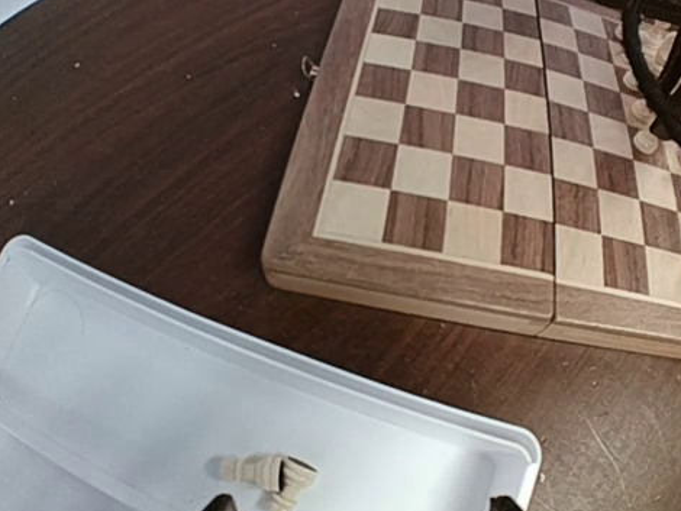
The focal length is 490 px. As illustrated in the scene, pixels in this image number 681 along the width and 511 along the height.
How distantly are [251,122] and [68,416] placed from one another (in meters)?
0.200

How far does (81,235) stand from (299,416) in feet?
0.534

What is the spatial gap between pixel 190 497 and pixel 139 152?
20.2 cm

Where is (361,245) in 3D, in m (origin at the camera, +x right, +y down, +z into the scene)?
(0.010, -0.005, 0.232)

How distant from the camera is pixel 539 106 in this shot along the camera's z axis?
10.85 inches

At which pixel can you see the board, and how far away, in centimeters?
(462,168), 25.2 centimeters

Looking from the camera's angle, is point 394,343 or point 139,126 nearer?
point 394,343

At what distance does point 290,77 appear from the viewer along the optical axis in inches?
12.29

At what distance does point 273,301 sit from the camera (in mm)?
245

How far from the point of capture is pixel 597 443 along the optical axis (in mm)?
215

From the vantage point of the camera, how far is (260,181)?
27.5 centimetres

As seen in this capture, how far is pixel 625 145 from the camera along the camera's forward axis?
10.50 inches

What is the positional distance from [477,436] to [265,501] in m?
0.099

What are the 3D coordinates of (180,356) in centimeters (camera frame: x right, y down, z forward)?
(-7.9, 4.9, 22.8)

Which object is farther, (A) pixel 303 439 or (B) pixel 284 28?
(B) pixel 284 28

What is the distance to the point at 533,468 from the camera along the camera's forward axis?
17.3cm

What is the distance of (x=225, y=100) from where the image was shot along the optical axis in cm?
30.2
